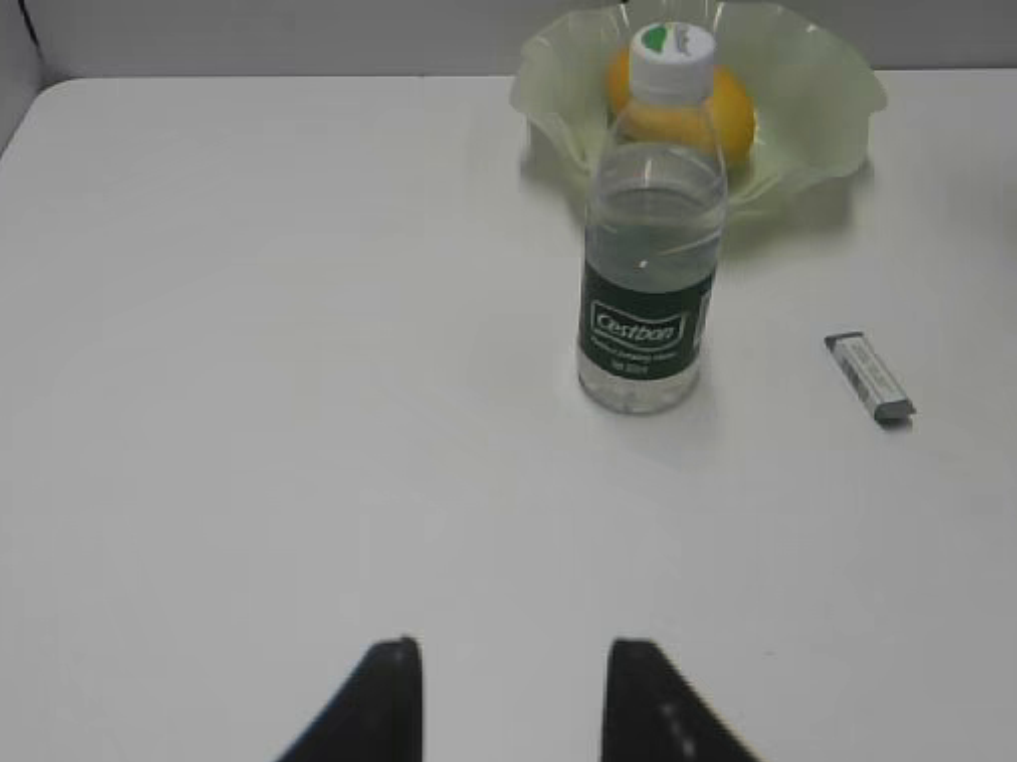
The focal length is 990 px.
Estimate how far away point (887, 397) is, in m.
0.466
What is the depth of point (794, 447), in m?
0.460
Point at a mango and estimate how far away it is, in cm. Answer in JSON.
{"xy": [730, 111], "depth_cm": 57.3}
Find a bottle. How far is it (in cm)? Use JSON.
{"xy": [650, 242], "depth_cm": 40.1}
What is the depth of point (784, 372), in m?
0.493
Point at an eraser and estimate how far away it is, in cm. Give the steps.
Location: (871, 381)
Edge pixels: (841, 334), (903, 428)
Apparent span = sqrt((903 - 841)^2 + (428 - 334)^2) = 113 px
Actual span: about 5.7 cm
Depth = focal length * actual span / apparent span = 990 * 5.7 / 113 = 49.9 cm
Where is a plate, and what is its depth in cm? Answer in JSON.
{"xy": [821, 111], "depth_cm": 59.9}
